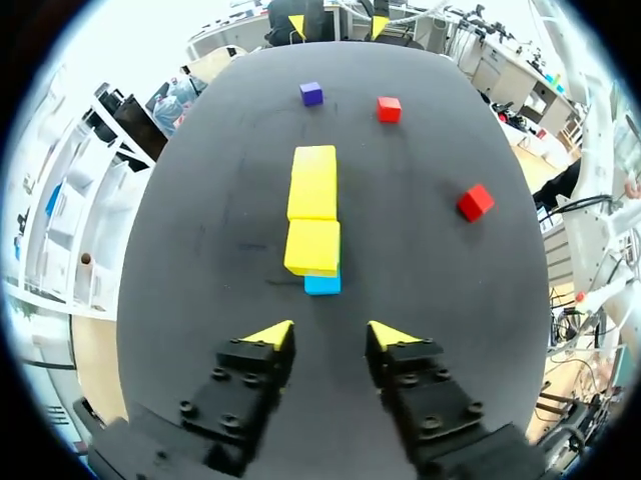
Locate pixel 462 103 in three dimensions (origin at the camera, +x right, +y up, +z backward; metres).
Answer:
(0.270, 0.288, -0.294)

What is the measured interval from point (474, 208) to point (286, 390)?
0.286 meters

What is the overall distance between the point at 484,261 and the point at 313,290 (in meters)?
0.200

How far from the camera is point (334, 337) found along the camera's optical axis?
0.191 meters

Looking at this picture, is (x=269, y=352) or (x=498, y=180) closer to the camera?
(x=269, y=352)

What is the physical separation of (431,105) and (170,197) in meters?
0.469

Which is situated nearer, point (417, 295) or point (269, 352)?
point (269, 352)

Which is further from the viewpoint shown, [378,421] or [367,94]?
[367,94]

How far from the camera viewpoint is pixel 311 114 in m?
0.286

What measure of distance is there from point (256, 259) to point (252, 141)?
0.184m

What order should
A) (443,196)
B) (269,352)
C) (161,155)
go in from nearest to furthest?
1. (269,352)
2. (443,196)
3. (161,155)

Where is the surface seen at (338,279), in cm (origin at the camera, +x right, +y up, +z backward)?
(0.7, -3.0, -17.7)

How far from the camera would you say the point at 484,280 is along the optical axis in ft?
0.641

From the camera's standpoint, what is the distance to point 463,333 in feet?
0.591

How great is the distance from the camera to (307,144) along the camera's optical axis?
10.42 inches

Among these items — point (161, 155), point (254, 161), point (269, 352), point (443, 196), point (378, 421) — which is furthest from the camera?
point (161, 155)

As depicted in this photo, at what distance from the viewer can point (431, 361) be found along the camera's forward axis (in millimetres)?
62

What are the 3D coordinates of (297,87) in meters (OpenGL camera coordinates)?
(-0.061, 0.301, -0.318)

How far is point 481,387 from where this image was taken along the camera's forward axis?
15.5cm

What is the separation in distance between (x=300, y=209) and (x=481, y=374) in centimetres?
26.0

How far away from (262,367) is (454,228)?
0.237 m

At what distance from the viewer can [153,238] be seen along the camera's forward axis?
0.237 meters

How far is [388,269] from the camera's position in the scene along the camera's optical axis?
208 mm
